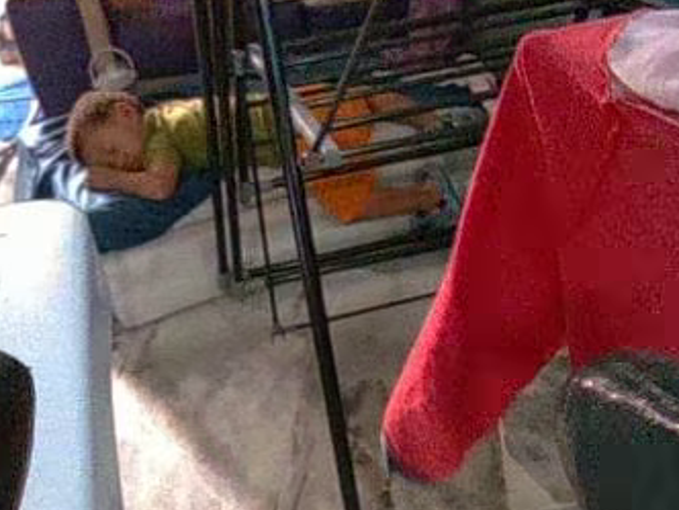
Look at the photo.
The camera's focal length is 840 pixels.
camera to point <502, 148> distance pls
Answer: 0.500 metres
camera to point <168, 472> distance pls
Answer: 1.145 metres
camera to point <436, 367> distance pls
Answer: 0.565 metres
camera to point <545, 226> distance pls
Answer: 0.503 metres
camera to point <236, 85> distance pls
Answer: 1.128 metres
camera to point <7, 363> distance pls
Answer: 0.090 metres
